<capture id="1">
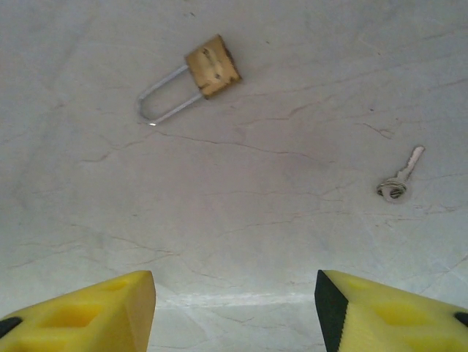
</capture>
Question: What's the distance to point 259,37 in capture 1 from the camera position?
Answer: ~17.4 centimetres

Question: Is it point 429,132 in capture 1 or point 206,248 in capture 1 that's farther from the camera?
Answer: Point 206,248 in capture 1

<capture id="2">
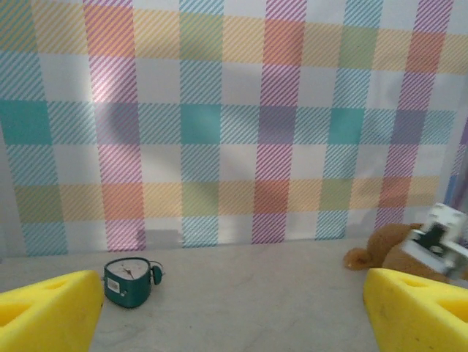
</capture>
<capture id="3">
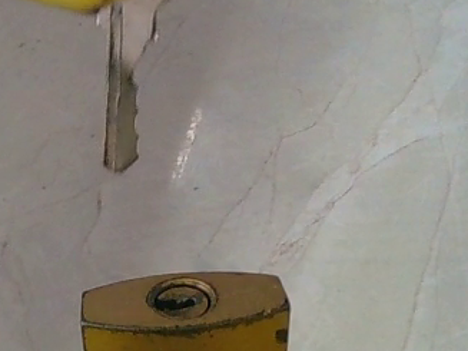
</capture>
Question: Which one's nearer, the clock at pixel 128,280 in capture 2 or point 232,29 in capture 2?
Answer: The clock at pixel 128,280 in capture 2

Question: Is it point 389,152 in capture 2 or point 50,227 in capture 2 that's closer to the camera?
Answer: Point 50,227 in capture 2

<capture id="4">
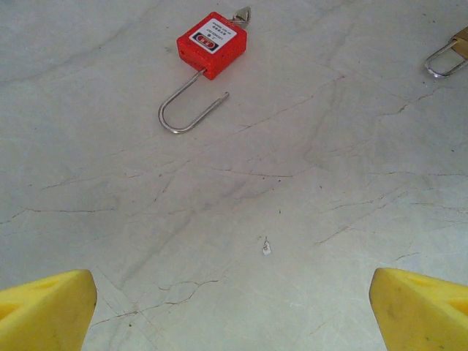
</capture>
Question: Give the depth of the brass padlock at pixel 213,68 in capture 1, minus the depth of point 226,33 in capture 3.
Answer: -10.6 centimetres

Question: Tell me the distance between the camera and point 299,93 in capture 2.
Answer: ~64.9 centimetres

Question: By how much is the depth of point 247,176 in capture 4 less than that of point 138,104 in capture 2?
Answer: 38.9 centimetres

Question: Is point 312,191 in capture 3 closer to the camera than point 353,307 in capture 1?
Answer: No

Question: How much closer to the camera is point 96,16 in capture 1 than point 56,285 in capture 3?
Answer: 4.7 centimetres

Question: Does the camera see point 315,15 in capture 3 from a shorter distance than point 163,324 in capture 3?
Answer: No

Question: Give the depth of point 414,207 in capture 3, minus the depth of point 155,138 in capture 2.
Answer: -40.5 centimetres

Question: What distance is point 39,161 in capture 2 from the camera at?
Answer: ~59.4 centimetres

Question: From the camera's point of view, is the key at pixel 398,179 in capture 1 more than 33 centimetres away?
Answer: No

